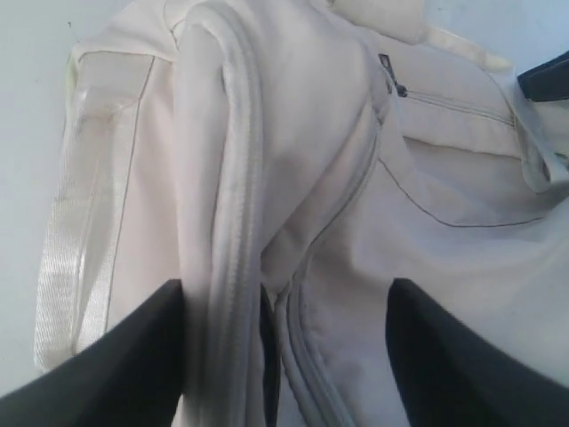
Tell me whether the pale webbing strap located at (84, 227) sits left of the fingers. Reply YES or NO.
YES
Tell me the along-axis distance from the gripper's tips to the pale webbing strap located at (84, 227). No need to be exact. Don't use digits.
Ten centimetres
